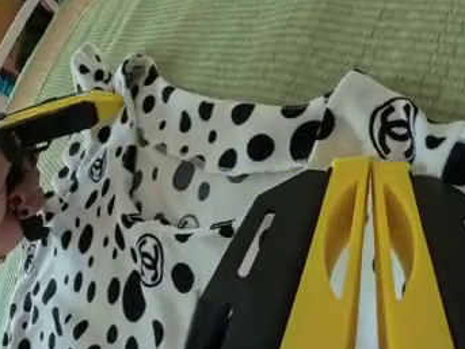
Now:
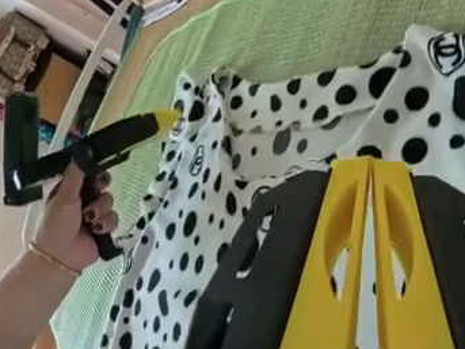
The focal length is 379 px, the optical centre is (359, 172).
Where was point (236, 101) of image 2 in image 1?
[149, 101]
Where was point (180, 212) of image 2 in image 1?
[77, 221]
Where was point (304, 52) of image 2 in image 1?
[229, 56]
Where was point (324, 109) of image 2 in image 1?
[233, 155]
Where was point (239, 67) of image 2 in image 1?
[159, 57]
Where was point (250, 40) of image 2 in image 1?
[176, 23]
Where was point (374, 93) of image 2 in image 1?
[295, 152]
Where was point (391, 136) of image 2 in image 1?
hidden
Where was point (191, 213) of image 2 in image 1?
[88, 227]
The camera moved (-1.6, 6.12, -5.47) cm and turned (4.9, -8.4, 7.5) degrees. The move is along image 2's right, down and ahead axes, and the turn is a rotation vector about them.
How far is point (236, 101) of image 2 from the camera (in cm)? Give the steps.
In image 1: (149, 101)
Lens distortion: too large to triangulate
Depth: about 38.2 cm
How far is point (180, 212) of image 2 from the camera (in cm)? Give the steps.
In image 1: (77, 221)
Lens distortion: too large to triangulate
Depth: about 38.5 cm
